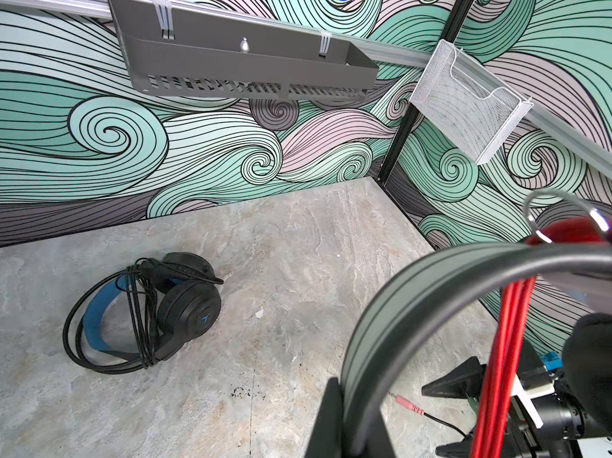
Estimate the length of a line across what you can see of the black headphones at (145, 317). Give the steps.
Actual size: about 17.6 cm
Edges: (119, 271), (168, 358)
Size in pixels = sqrt((168 - 119)^2 + (358 - 271)^2) = 100 px
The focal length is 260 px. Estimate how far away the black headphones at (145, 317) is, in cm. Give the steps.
Distance = focal length * actual size / size in pixels = 260 * 17.6 / 100 = 45.8 cm
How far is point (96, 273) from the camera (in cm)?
50.3
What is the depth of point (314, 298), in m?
0.607
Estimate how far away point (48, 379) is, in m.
0.394
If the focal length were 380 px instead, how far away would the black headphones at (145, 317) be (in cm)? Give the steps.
Distance = focal length * actual size / size in pixels = 380 * 17.6 / 100 = 66.9 cm
